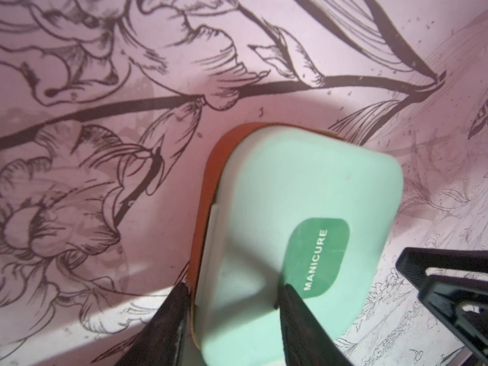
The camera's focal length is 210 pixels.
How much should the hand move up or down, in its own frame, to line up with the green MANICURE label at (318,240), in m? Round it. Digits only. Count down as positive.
-0.02
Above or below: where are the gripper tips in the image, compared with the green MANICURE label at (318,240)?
Below.
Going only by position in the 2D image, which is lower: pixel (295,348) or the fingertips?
Pixel (295,348).
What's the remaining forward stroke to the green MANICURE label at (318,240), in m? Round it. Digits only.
0.01
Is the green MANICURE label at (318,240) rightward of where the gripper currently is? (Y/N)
Y.
